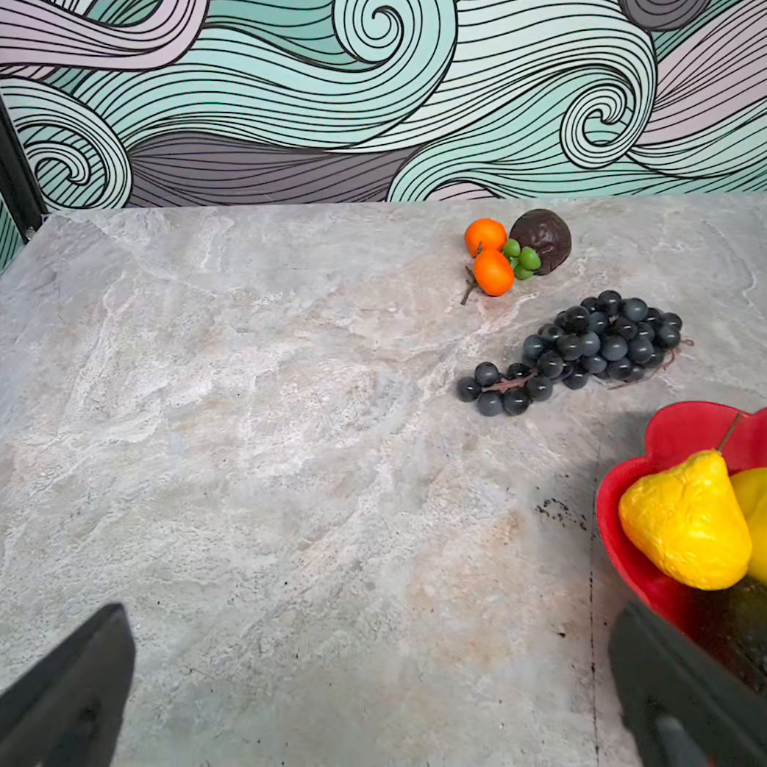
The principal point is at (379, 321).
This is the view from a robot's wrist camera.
[request] x, y, z in inches of the yellow pear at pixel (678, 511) relative to the camera (x right, y down, z forward)?
[reply] [5.9, 3.1, 9.5]
